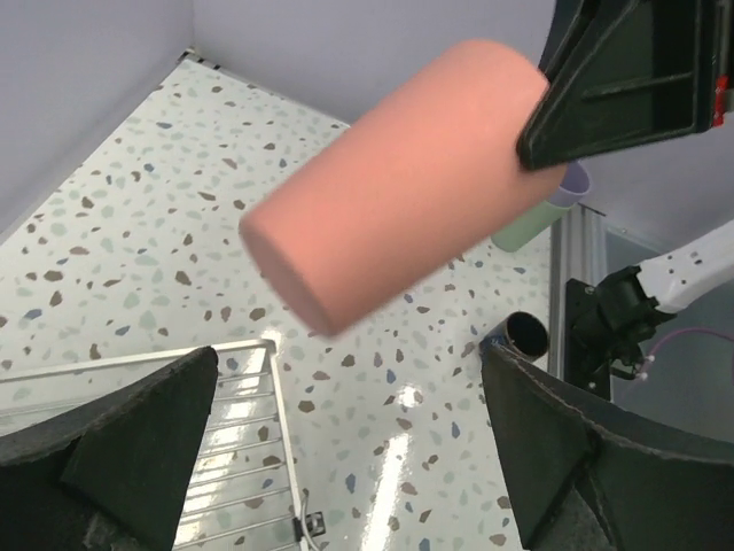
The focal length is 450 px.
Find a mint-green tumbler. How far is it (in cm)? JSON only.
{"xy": [522, 230], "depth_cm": 69.0}
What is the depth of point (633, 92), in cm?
18.3
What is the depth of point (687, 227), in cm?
82.8
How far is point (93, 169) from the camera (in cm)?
59.9
